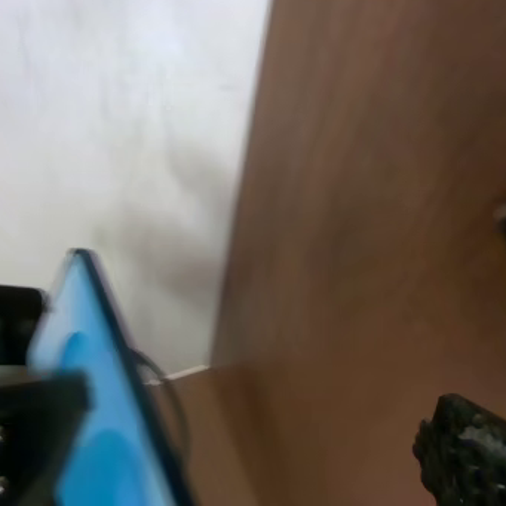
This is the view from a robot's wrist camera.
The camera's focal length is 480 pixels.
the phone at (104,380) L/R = left
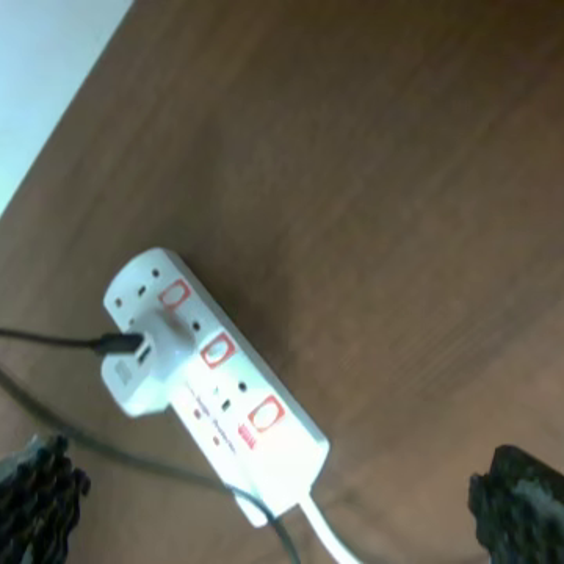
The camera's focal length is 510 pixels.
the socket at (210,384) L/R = left
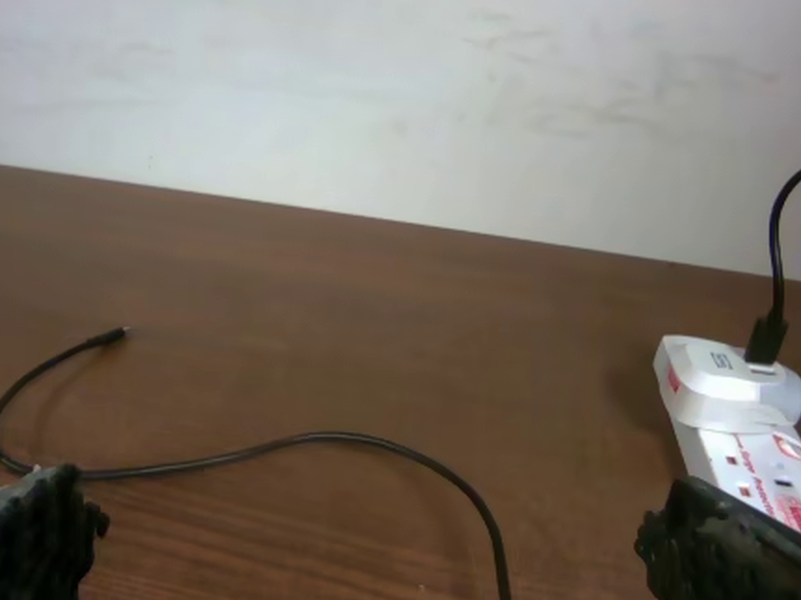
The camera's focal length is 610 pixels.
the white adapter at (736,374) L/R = right
